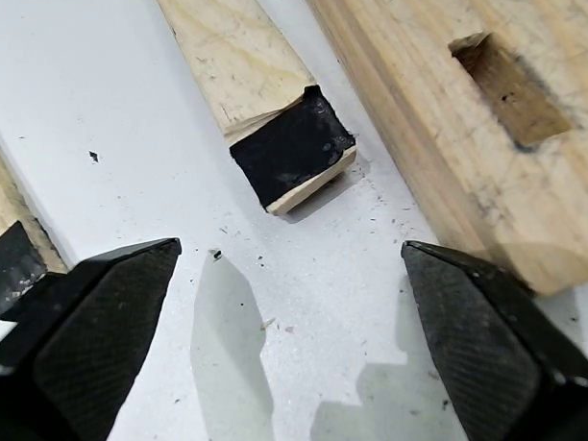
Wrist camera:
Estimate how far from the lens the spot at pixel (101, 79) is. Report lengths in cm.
It's about 15.4 cm away.
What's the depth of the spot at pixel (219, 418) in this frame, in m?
The depth is 0.101 m.
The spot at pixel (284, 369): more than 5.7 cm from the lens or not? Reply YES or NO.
YES
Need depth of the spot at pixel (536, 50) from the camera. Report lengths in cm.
Approximately 8.4 cm.
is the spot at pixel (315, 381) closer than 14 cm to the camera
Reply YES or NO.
YES
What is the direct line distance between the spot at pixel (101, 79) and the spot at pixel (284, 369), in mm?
Best guess: 166 mm.
